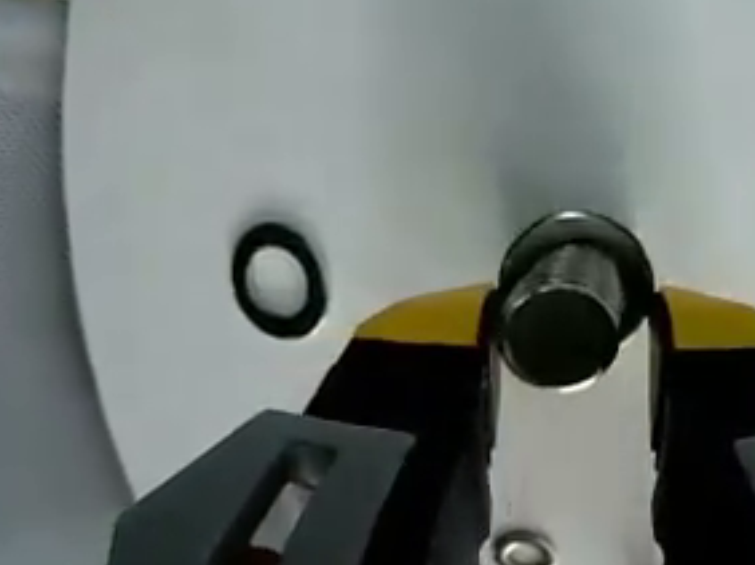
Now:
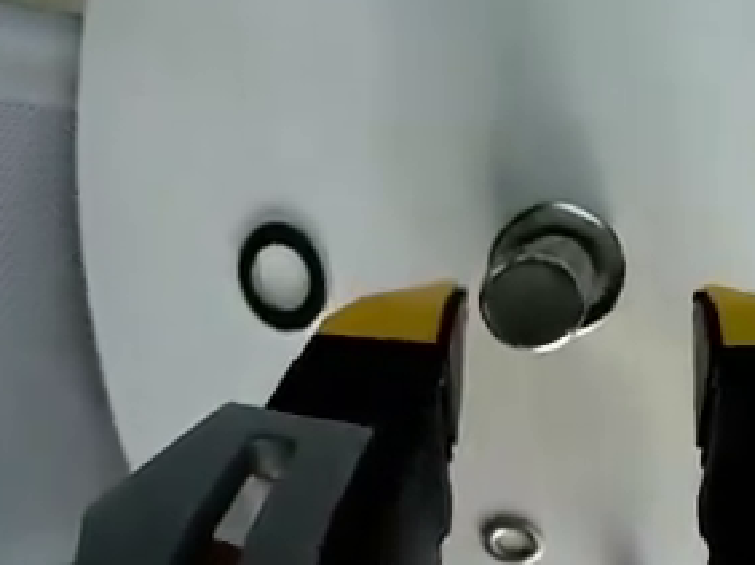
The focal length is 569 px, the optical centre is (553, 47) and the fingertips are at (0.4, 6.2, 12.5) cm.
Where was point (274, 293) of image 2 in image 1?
[271, 299]
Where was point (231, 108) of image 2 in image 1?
[222, 98]
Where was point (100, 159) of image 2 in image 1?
[85, 150]
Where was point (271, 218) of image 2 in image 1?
[266, 218]
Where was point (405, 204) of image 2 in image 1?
[408, 206]
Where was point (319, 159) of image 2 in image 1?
[316, 154]
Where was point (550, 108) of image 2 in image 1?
[562, 103]
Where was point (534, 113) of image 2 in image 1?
[545, 109]
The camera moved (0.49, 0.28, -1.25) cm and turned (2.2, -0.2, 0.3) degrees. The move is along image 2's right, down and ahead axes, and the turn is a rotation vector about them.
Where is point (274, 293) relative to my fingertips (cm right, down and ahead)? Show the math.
Same point in image 1: (271, 299)
Lens distortion: large, but it has little effect on this depth
Corrected for the turn = (271, 299) rotated by (-2.2, 0.2, -0.3) degrees = (270, 327)
Disparity in y = 327 - 293 = 34 px
Pixels from centre = 327 - 47 = 280 px
Depth = (focal length * move down - pixels from centre * move ahead) / disparity = (569 * 0.28 - 280 * (-1.25)) / 34 = (159.32 - (-350)) / 34 = 509.32 / 34 = 15.0 cm
Right of the camera: about -8.7 cm
Down from the camera: about 7.7 cm
Offset = (right, down, depth) - fingertips = (-8.7, 7.7, 15.0) - (0.4, 6.2, 12.5) = (-9.1, 1.5, 2.5) cm
Is that point where the fingertips would close? no
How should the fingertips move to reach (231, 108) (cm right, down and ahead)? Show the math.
Same point in image 1: (222, 98)
Lens distortion: too large to triangulate
Depth: about 17.7 cm
Right of the camera: about -11.3 cm
Down from the camera: about 2.2 cm
Offset = (right, down, depth) - fingertips = (-11.3, 2.2, 17.7) - (0.4, 6.2, 12.5) = (-11.7, -4.0, 5.2) cm
Is that point where the fingertips would close? no
